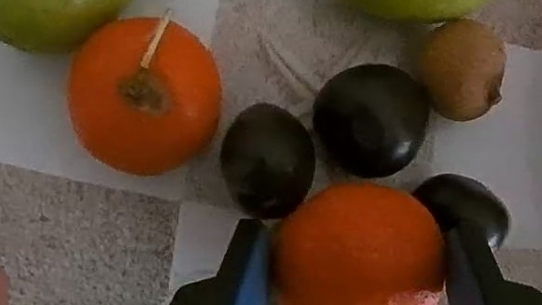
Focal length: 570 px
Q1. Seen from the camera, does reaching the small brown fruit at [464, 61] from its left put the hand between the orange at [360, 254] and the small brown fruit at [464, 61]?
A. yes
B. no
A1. A

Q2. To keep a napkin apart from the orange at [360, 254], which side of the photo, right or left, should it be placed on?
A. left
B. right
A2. A

